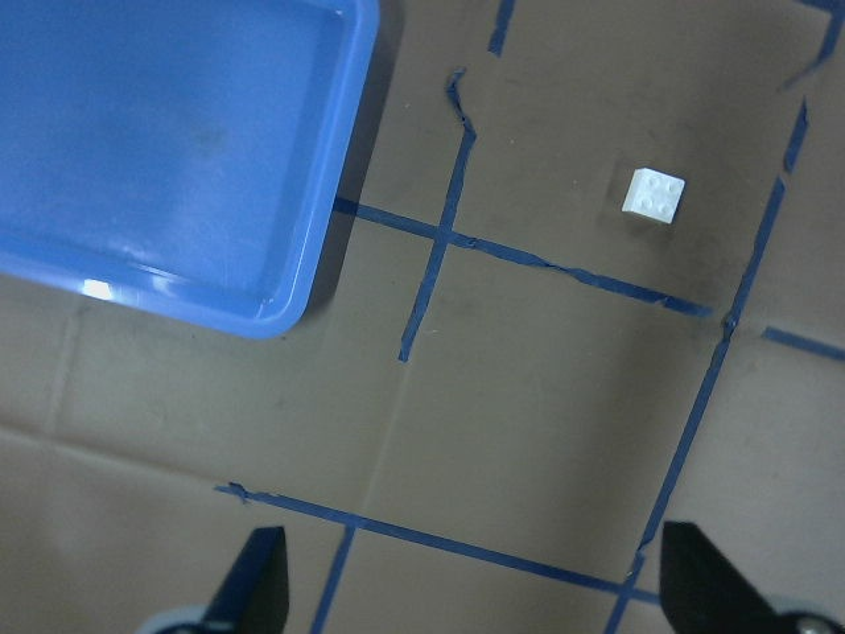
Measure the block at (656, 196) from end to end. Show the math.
Real span ≈ 3.6 cm
Endpoints: (630, 187), (677, 203)
Span in the image = √((677 - 630)² + (203 - 187)²) = 50 px
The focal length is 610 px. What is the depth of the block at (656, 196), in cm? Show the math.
Depth = focal length · real span / span in the image = 610 · 3.6 / 50 = 43.9 cm
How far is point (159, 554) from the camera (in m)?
0.496
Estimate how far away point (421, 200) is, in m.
0.457
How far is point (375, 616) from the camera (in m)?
0.512
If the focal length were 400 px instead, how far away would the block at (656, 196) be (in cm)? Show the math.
Depth = focal length · real span / span in the image = 400 · 3.6 / 50 = 28.8 cm
